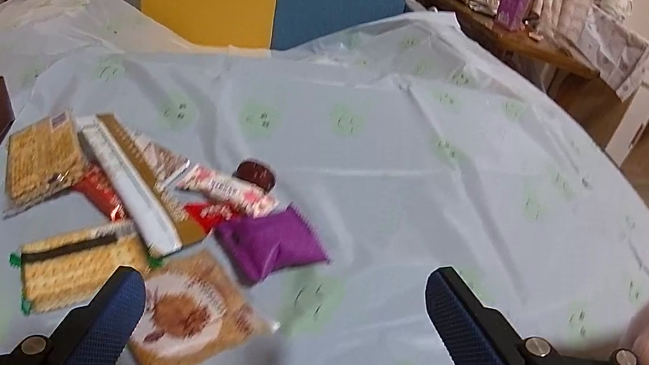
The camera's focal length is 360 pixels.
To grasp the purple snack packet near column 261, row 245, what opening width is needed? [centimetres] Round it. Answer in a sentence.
The real width of the purple snack packet near column 261, row 245 is roughly 4 centimetres.
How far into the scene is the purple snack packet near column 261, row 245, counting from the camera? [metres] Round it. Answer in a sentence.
The camera sees the purple snack packet near column 261, row 245 at a depth of 0.23 metres.
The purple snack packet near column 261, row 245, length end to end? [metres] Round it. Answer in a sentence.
The actual length of the purple snack packet near column 261, row 245 is close to 0.06 metres.
